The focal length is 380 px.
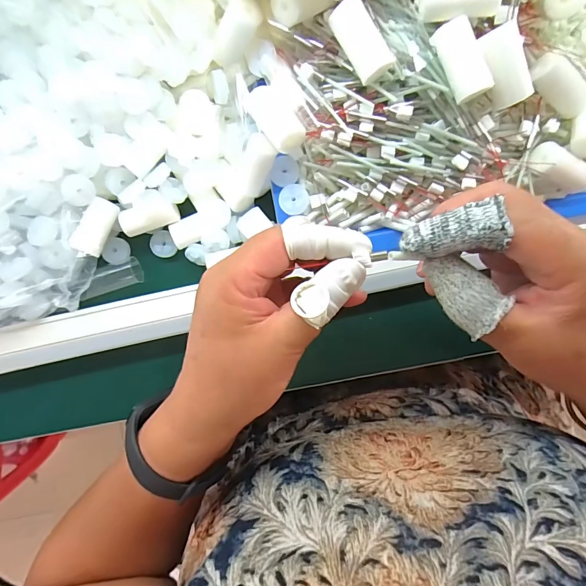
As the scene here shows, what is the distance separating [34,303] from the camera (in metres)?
0.279

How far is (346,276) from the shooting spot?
0.642ft

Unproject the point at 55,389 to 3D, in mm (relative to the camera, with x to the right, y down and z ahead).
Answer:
(-195, 79, 311)

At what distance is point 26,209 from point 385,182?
9.89 inches

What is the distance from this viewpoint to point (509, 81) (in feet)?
0.694

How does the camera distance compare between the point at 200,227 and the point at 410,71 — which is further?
the point at 200,227

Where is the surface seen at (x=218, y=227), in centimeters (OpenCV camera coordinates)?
(-5.6, -5.0, 28.5)

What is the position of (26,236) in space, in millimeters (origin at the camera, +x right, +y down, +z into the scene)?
(-189, -40, 269)

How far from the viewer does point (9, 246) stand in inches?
10.43

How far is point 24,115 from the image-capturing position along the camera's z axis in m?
0.245

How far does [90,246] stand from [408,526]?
0.270 m

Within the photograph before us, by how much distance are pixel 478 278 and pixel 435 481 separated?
116 mm

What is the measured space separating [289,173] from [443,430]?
0.200 metres

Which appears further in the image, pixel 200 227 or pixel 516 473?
pixel 200 227

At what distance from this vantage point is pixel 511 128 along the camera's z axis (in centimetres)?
26.7

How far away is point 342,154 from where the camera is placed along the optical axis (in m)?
0.251

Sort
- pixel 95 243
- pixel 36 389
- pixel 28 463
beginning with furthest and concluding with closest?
pixel 28 463, pixel 36 389, pixel 95 243

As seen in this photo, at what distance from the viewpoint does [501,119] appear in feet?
0.886

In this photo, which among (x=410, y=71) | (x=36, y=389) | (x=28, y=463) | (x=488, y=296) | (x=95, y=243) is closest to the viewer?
(x=488, y=296)

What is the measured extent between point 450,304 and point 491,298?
1.9 centimetres

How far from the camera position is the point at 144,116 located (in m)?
0.260

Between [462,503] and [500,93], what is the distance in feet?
0.747

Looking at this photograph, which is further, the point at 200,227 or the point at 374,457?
the point at 200,227
